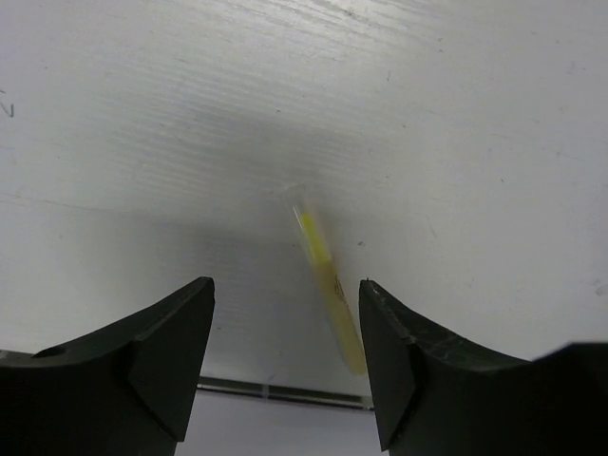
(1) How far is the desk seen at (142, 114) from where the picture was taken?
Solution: 15.6 cm
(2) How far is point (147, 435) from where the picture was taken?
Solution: 8.8 cm
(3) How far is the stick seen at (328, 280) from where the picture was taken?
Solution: 19.4 cm
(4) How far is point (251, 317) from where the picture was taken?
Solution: 20.8 cm
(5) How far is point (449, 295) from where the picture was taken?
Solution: 20.9 cm
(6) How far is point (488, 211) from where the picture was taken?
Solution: 18.6 cm
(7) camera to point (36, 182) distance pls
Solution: 16.7 cm
